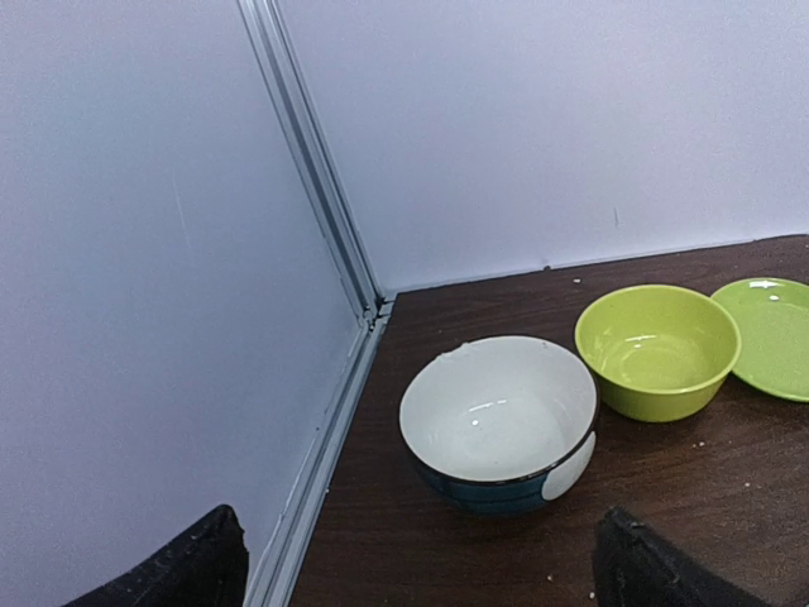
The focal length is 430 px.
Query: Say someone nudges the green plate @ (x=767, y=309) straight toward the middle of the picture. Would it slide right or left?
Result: left
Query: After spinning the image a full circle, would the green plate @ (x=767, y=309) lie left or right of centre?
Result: right
